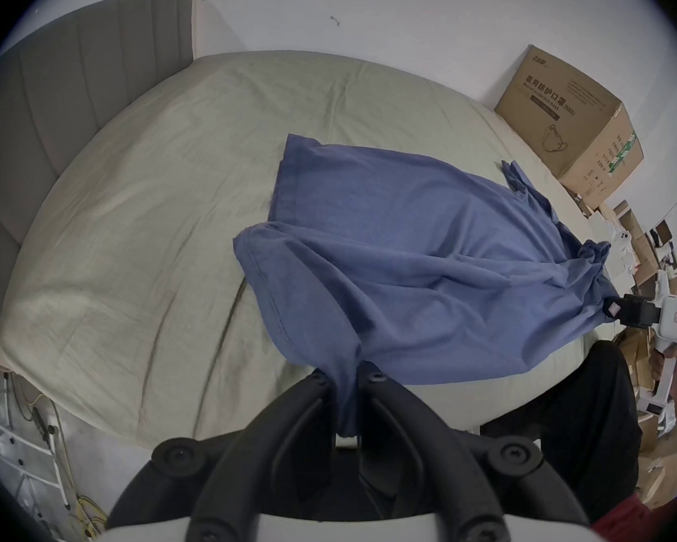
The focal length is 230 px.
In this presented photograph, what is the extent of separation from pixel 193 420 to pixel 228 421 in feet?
0.09

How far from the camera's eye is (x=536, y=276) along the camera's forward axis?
0.23 metres

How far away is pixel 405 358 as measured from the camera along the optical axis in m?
0.17

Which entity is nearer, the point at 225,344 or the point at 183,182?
the point at 225,344

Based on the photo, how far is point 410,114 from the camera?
1.364ft

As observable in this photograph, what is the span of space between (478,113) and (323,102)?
70.4 cm

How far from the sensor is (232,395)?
13.5 cm

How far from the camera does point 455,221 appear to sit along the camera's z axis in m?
0.26

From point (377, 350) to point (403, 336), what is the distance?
25mm

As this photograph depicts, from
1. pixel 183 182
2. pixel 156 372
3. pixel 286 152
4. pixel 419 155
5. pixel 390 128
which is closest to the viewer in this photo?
pixel 156 372

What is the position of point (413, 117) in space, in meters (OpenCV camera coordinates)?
(0.160, -0.336, 0.410)

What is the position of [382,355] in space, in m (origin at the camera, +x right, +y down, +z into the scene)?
(0.033, 0.064, 0.165)

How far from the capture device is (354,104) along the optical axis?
15.04 inches

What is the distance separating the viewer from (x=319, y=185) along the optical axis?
0.24 meters

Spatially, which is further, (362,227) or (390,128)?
(390,128)

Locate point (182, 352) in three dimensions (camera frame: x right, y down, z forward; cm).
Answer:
(-11.7, 6.1, 14.0)

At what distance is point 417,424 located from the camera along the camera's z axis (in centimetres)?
5.9

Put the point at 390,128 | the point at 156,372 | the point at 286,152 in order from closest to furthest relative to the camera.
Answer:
the point at 156,372 → the point at 286,152 → the point at 390,128

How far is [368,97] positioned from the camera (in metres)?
0.42

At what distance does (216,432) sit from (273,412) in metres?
0.10

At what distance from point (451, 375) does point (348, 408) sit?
131mm

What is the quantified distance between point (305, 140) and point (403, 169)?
137 mm

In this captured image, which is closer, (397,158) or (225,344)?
(225,344)
